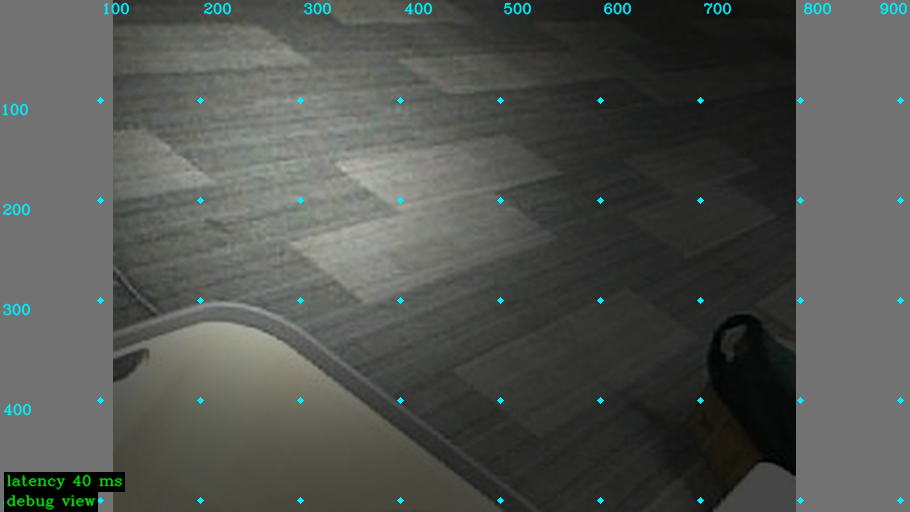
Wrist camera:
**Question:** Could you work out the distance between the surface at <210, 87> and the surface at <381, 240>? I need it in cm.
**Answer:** 73 cm.

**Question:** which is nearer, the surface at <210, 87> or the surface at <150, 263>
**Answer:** The surface at <150, 263>.

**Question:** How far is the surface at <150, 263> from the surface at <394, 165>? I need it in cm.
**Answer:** 106 cm.

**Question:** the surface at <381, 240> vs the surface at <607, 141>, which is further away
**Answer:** The surface at <607, 141>.

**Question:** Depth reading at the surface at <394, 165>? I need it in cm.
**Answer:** 348 cm.

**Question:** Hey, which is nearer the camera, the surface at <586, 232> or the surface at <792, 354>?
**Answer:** The surface at <792, 354>.

